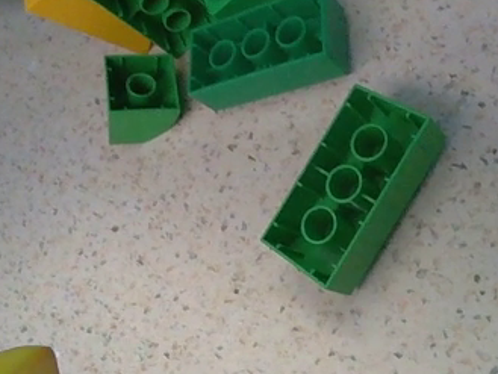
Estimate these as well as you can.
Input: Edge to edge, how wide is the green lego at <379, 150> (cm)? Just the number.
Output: 4
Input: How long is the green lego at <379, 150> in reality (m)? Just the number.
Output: 0.06
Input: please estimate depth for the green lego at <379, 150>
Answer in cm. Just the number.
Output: 21
